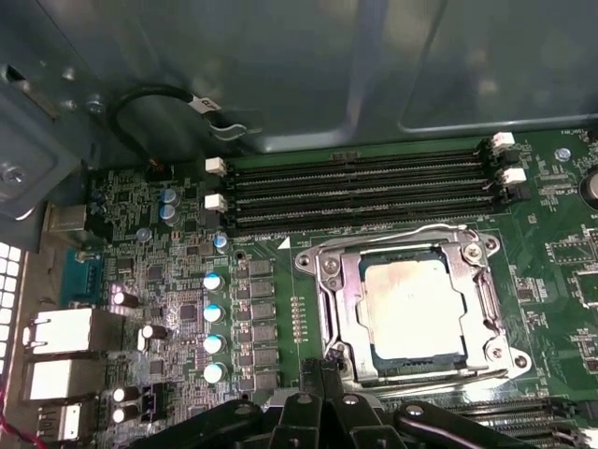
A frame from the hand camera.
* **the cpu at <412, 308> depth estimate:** 0.173 metres
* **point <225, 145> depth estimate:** 0.201 metres
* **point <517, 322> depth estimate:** 0.177 metres
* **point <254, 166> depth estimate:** 0.206 metres
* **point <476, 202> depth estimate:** 0.192 metres
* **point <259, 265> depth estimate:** 0.182 metres
